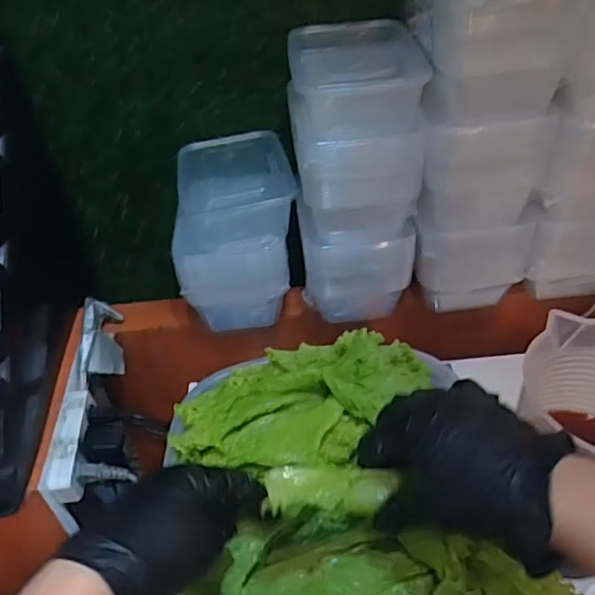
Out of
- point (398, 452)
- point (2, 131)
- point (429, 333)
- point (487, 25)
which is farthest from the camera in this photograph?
point (429, 333)

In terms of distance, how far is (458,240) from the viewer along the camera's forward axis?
623 mm

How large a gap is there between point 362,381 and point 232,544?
15.1cm

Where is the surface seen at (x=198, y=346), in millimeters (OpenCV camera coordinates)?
(-122, 60, 728)

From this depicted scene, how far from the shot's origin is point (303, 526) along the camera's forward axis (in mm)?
450

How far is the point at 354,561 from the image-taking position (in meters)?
0.42

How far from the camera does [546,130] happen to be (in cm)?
55.5

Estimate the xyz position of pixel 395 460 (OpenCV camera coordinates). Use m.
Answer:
(0.057, 0.096, 0.349)

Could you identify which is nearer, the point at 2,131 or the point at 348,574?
the point at 348,574

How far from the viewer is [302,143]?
1.767 ft

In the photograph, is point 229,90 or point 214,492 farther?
point 229,90

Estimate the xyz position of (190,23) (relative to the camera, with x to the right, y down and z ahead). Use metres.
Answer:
(-0.111, -0.286, 0.618)

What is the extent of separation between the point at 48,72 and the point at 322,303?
387mm

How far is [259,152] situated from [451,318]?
30.8 cm

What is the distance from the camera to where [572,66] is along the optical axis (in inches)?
20.34

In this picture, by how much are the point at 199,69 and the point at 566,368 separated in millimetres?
481

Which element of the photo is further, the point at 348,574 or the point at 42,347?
the point at 42,347

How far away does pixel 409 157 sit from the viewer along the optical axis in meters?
0.56

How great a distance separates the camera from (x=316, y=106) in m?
0.52

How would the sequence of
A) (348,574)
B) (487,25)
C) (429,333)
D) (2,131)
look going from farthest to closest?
(429,333)
(2,131)
(487,25)
(348,574)

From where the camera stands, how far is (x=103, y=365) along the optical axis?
0.69 metres

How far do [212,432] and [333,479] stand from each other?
108 mm

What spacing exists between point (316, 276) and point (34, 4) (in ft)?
1.29
